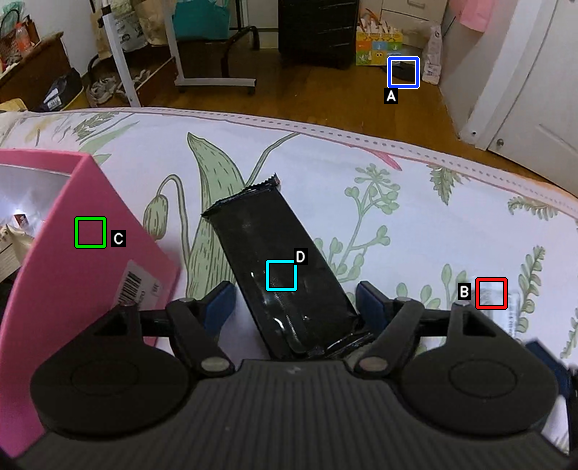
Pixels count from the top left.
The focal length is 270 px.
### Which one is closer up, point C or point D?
point C

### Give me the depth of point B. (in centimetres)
approx. 14.0 centimeters

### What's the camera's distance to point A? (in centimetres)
approx. 117.9 centimeters

